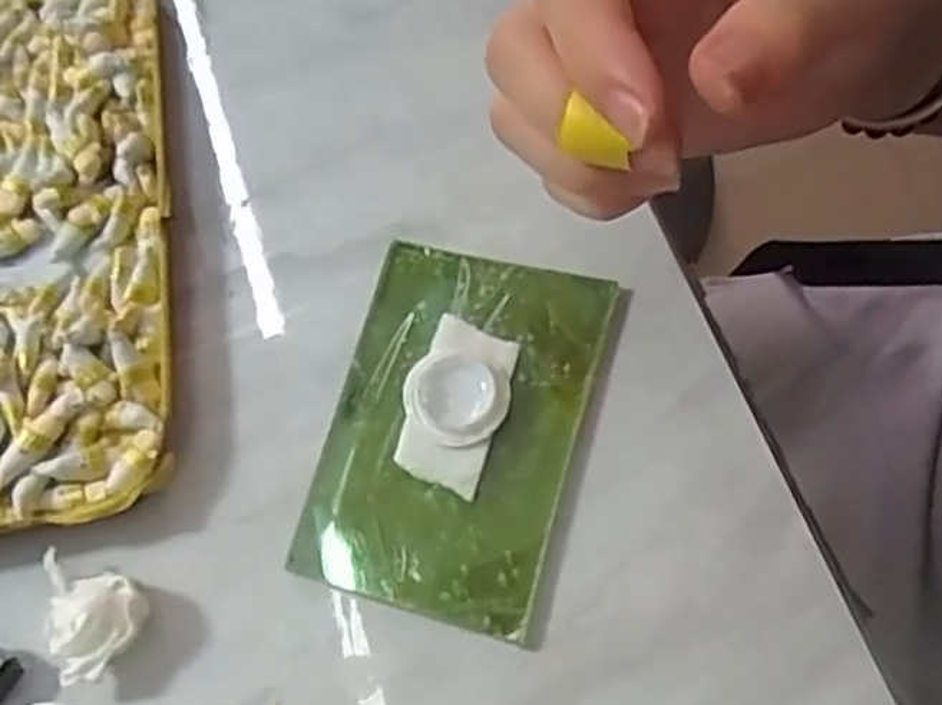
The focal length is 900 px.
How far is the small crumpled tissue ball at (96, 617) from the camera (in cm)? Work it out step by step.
Edges: (60, 566), (60, 684)
Actual size ≈ 2.9 cm
Size in the image = 684 - 566 = 118 px
Distance = focal length × actual size / size in the image = 900 × 2.9 / 118 = 22.1 cm
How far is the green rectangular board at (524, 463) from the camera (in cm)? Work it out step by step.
Edges: (499, 260), (405, 608)
Actual size ≈ 9.9 cm
Size in the image = √((499 - 405)² + (608 - 260)²) = 360 px
Distance = focal length × actual size / size in the image = 900 × 9.9 / 360 = 24.8 cm
